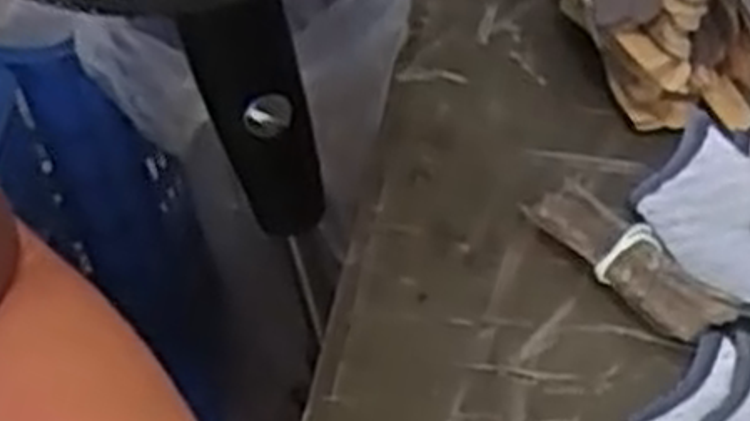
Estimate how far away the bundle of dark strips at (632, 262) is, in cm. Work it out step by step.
Edges: (547, 193), (708, 330)
True size ≈ 8.1 cm
Size in the image = √((708 - 547)² + (330 - 193)²) = 211 px
Focal length ≈ 1310 px
Depth = focal length · true size / size in the image = 1310 · 8.1 / 211 = 50.3 cm
